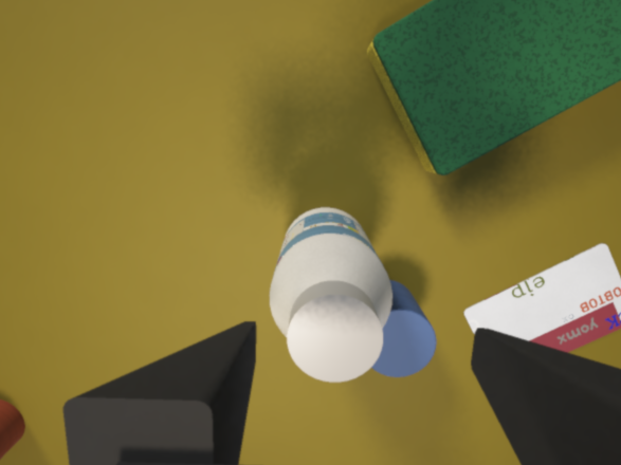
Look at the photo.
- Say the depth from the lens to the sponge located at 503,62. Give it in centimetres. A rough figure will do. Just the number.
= 19
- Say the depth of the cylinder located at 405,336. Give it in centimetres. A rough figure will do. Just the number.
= 20
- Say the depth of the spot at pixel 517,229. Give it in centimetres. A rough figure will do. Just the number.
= 23
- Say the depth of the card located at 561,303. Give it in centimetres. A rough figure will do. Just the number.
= 24
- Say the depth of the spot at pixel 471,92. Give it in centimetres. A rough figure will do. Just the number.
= 19
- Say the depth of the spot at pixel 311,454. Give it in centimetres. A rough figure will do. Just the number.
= 26
